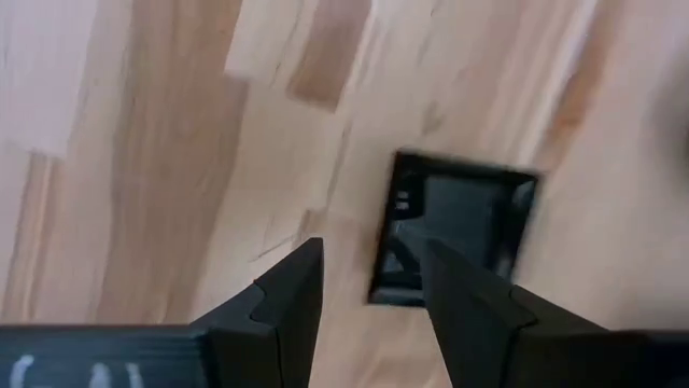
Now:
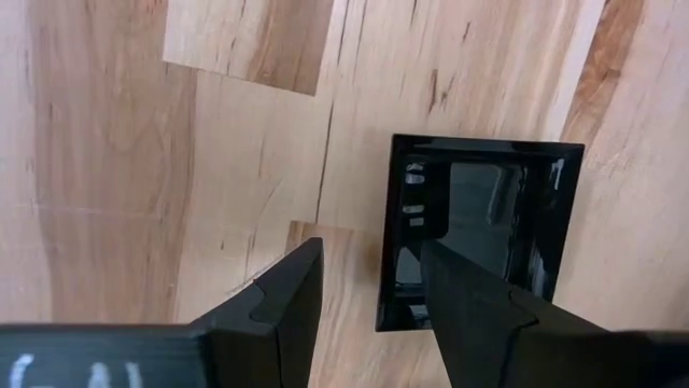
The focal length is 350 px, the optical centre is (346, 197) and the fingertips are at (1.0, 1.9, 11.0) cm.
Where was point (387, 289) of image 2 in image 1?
[379, 272]
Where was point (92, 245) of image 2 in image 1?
[148, 210]
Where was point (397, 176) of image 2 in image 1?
[396, 185]
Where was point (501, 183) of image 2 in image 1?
[477, 198]
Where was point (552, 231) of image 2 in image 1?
[515, 237]
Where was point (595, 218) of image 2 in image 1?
[552, 230]
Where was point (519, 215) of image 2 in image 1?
[491, 223]
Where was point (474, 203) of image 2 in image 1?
[455, 211]
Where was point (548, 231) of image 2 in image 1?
[513, 237]
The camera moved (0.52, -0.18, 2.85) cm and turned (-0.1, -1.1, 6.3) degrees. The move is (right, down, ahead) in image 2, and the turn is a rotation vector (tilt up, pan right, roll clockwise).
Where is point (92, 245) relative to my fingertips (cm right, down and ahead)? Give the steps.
In image 1: (148, 210)
Lens distortion: small
With the camera's turn undone = (148, 210) rotated by (0.1, 1.1, -6.3) degrees = (159, 230)
Parallax in x = 159 - 92 = 67 px
Pixels from centre = 159 - 346 = -187 px
Depth = (focal length * move right - pixels from centre * move ahead) / parallax = (350 * 0.52 - (-187) * 2.85) / 67 = (182 - (-532.95)) / 67 = 714.95 / 67 = 10.7 cm
Right of the camera = (x - centre x) * depth / focal length = (92 - 346) * 10.7 / 350 = -7.8 cm
Down from the camera = (y - centre y) * depth / focal length = (245 - 197) * 10.7 / 350 = 1.5 cm
Offset = (right, down, depth) - fingertips = (-7.8, 1.5, 10.7) - (1.0, 1.9, 11.0) = (-8.8, -0.4, -0.3) cm
Between the fingers? no
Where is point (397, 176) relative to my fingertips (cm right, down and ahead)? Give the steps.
In image 1: (396, 185)
Lens distortion: small
With the camera's turn undone = (396, 185) rotated by (0.1, 1.1, -6.3) degrees = (401, 179)
Parallax in x = 401 - 397 = 4 px, too small to triangulate
Estimated depth: about 10.1 cm
Right of the camera = (x - centre x) * depth / focal length = (397 - 346) * 10.1 / 350 = 1.5 cm
Down from the camera = (y - centre y) * depth / focal length = (176 - 197) * 10.1 / 350 = -0.6 cm
Offset = (right, down, depth) - fingertips = (1.5, -0.6, 10.1) - (1.0, 1.9, 11.0) = (0.5, -2.5, -0.9) cm
Between the fingers? no
